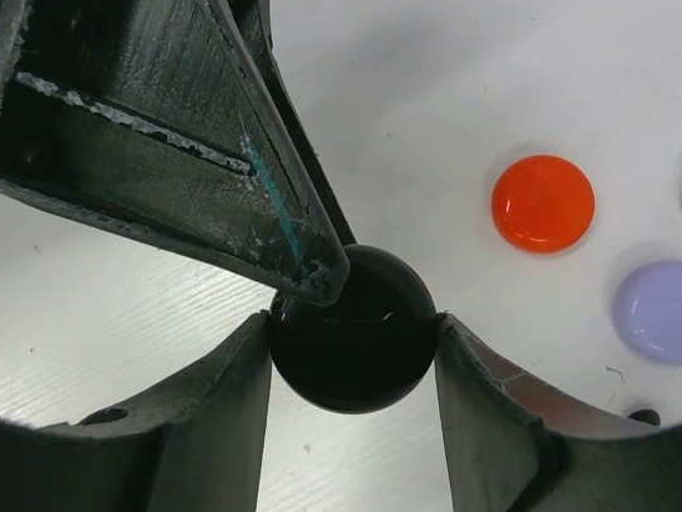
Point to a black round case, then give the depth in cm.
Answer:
(355, 360), 13.2 cm

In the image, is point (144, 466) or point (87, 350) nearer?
point (144, 466)

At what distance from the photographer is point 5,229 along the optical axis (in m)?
0.29

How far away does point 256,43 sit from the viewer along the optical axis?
0.495ft

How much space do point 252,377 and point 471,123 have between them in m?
0.20

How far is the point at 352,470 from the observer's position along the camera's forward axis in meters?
0.24

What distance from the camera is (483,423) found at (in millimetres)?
92

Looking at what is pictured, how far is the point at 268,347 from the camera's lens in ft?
0.45

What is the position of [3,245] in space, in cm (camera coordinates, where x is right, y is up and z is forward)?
(-19.7, 0.6, 29.1)

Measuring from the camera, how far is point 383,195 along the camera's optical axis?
0.26 meters

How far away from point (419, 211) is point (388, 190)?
0.02m

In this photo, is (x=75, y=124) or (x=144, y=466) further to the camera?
(x=75, y=124)

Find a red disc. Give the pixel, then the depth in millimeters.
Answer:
(542, 204), 230 millimeters

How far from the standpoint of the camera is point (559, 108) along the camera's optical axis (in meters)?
0.25

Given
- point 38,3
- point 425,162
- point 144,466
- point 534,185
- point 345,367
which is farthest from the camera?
point 425,162

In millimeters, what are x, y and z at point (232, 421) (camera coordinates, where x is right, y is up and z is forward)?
(-22, -33, 97)

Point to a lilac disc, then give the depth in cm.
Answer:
[671,312], 21.3 cm

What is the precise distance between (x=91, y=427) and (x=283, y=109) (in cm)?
11.3

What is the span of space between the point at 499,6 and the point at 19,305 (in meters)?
0.32

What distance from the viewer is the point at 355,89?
0.27 m
